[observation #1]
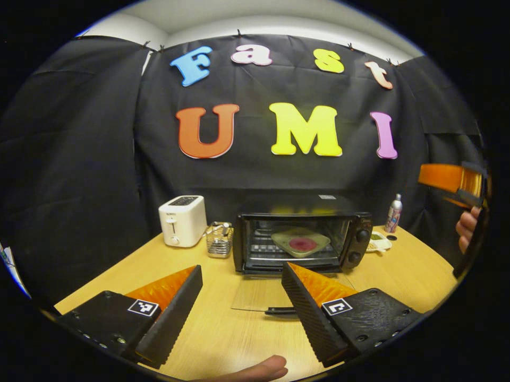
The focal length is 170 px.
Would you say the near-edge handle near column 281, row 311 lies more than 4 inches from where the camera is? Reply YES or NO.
YES

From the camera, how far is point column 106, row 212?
About 21.4 inches from the camera.

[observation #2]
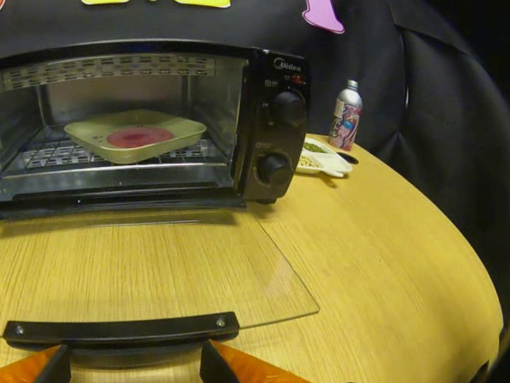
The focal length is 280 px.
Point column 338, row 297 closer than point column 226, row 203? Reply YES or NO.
YES

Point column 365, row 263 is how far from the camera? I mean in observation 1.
15.0 inches from the camera.

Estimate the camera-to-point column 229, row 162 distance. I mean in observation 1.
The depth is 29.6 inches.

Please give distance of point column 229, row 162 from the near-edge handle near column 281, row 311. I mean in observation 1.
~26.6 inches

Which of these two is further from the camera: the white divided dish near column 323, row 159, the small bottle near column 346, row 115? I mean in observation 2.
It's the small bottle.

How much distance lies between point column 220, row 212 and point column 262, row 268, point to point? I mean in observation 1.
It's about 18.0 inches.

